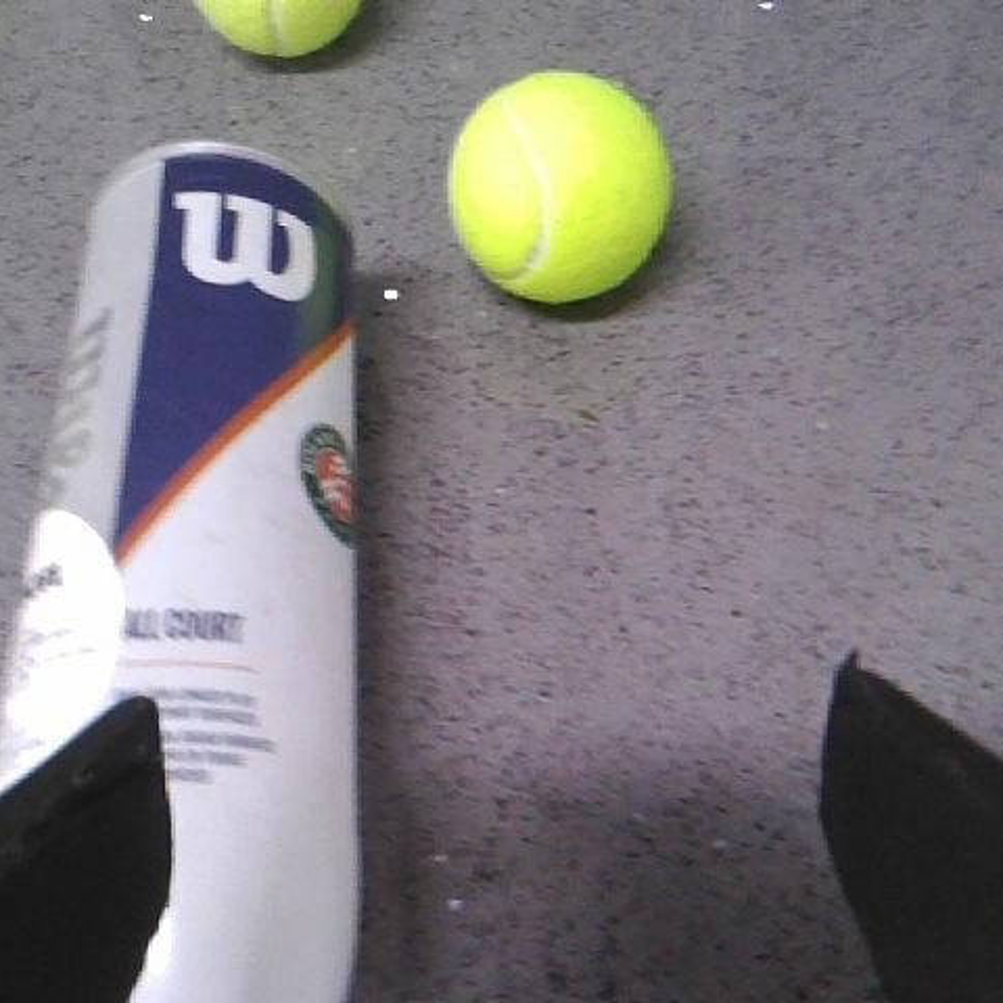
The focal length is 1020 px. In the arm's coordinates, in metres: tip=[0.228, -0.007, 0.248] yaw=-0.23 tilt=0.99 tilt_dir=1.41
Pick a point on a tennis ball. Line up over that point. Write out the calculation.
Tennis ball: at (558, 187)
Spot straight below the gripper: (568, 973)
Error right in the picture ~ 0.015 m
Error up in the picture ~ 0.184 m
Picture right, in the arm's axes = (cos(yaw), sin(yaw)) = (cos(-0.23), sin(-0.23)) = (0.974, -0.228)
Picture up, in the arm's axes = (-sin(yaw), cos(yaw)) = (0.228, 0.974)
Move = error right * picture right + error up * picture up = 0.015 * (0.974, -0.228) + 0.184 * (0.228, 0.974) = (0.057, 0.176) m
New position = tip + move = (0.228, -0.007) + (0.057, 0.176) = (0.285, 0.169) m
Distance to move = sqrt(0.057**2 + 0.176**2) = 0.185 m
Already lined up (within 0.02 m)? 0.185 >= 0.02, so no
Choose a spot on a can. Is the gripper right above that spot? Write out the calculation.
Can: at (187, 575)
Spot straight below the gripper: (568, 973)
Error right in the picture ~ -0.066 m
Error up in the picture ~ 0.064 m
Picture right, in the arm's axes = (cos(yaw), sin(yaw)) = (cos(-0.23), sin(-0.23)) = (0.974, -0.228)
Picture up, in the arm's axes = (-sin(yaw), cos(yaw)) = (0.228, 0.974)
Move = error right * picture right + error up * picture up = -0.066 * (0.974, -0.228) + 0.064 * (0.228, 0.974) = (-0.050, 0.077) m
New position = tip + move = (0.228, -0.007) + (-0.050, 0.077) = (0.178, 0.070) m
Distance to move = sqrt((-0.050)**2 + 0.077**2) = 0.092 m
Lined up (within 0.02 m)? 0.092 >= 0.02, so no
